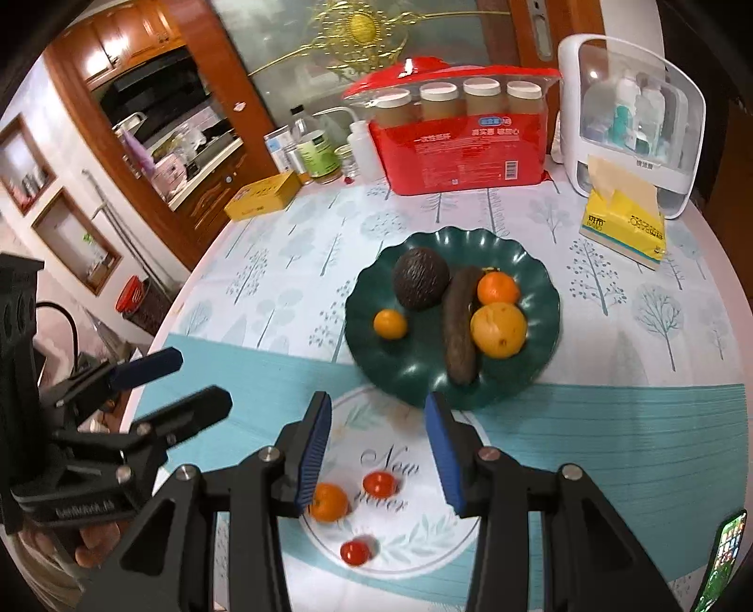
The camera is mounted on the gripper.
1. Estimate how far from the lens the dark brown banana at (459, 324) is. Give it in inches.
10.5 inches.
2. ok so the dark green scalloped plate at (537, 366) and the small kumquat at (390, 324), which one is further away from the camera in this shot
The small kumquat.
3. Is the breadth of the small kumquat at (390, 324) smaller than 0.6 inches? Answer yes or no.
No.
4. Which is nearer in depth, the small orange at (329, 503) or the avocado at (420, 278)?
The small orange.
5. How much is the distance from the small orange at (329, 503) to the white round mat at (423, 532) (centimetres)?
8.8 centimetres.
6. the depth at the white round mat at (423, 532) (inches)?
8.0 inches.
